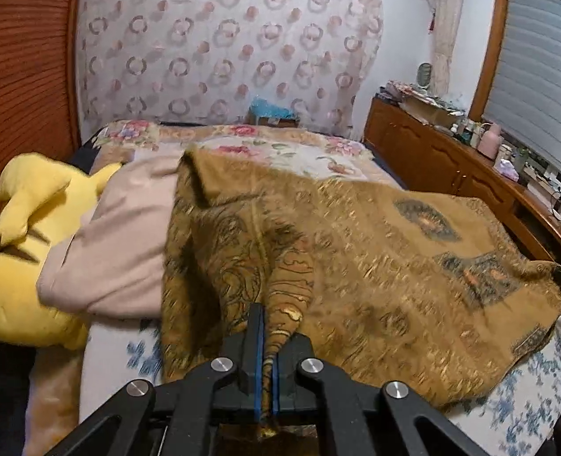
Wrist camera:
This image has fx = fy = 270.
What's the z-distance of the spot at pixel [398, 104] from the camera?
The spot at pixel [398, 104] sits about 1.80 metres away.
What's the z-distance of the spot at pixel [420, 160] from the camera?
The spot at pixel [420, 160] sits about 1.63 metres away.
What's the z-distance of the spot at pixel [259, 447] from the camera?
The spot at pixel [259, 447] sits about 0.12 metres away.
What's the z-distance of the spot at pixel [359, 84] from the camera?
The spot at pixel [359, 84] sits about 1.89 metres away.
